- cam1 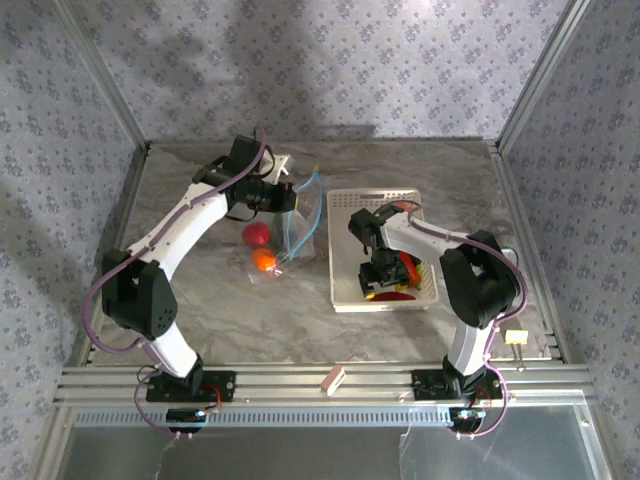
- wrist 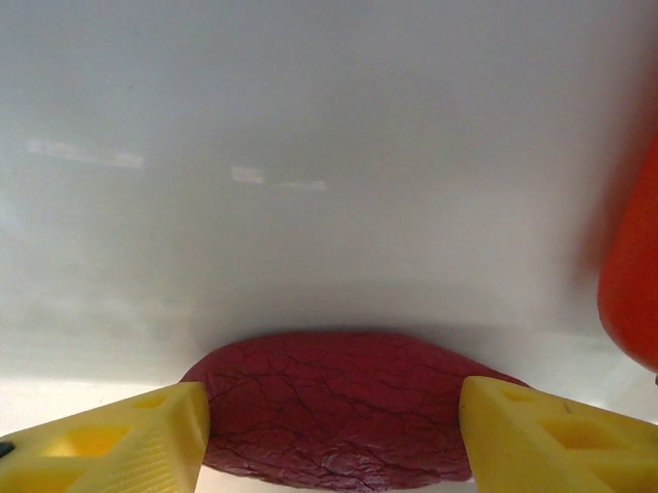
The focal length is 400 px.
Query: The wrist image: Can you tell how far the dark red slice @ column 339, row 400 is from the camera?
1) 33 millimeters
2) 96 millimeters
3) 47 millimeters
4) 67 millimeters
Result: 2
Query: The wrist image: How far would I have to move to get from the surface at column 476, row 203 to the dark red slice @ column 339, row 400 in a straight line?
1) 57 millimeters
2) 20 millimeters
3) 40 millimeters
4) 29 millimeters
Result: 1
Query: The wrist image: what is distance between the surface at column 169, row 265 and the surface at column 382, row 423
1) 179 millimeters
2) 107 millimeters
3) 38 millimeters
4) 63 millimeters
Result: 4
